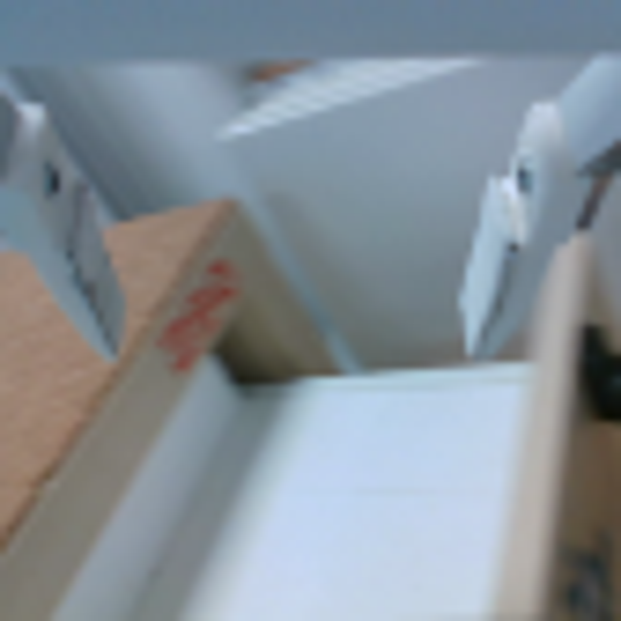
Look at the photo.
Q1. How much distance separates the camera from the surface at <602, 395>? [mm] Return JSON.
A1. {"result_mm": 339}

